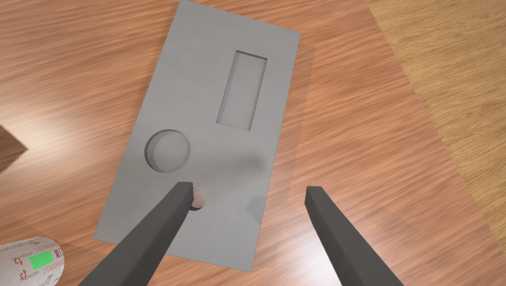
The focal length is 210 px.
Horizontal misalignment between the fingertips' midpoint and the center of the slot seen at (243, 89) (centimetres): 8
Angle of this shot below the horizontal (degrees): 77
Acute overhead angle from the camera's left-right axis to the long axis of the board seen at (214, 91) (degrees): 77
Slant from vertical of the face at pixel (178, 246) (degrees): 90
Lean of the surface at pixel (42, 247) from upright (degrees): 2
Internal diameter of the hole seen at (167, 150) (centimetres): 3
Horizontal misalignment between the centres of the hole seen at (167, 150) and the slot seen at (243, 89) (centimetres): 8
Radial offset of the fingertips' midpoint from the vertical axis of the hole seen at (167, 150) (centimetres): 7
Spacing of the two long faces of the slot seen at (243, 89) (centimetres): 3
